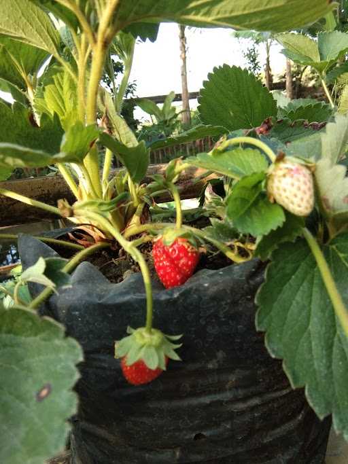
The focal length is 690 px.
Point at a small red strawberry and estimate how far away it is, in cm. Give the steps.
Position in the image: (145, 354)
Opposite edges: (121, 367), (180, 335)
Size in the image = sqrt((180 - 121)^2 + (367 - 335)^2) = 67 px
Actual size: about 3.2 cm
Depth = focal length * actual size / size in the image = 690 * 3.2 / 67 = 33.0 cm
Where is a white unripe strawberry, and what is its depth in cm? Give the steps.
Position in the image: (291, 187)
Opposite edges: (276, 162), (307, 215)
Size in the image = sqrt((307 - 276)^2 + (215 - 162)^2) = 61 px
Actual size: about 2.7 cm
Depth = focal length * actual size / size in the image = 690 * 2.7 / 61 = 30.5 cm
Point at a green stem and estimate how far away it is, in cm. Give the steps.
Position in the image: (191, 229)
Opposite edges: (126, 229), (249, 257)
Size in the image = sqrt((249 - 126)^2 + (257 - 229)^2) = 126 px
Actual size: about 7.4 cm
Depth = focal length * actual size / size in the image = 690 * 7.4 / 126 = 40.5 cm
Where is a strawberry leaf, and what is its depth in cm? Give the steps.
Position in the image: (230, 162)
Opposite edges: (185, 160), (267, 163)
Size in the image = sqrt((267 - 185)^2 + (163 - 160)^2) = 82 px
Actual size: about 4.0 cm
Depth = focal length * actual size / size in the image = 690 * 4.0 / 82 = 33.7 cm
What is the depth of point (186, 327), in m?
0.348
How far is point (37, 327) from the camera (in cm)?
31.1
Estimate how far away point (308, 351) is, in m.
0.328
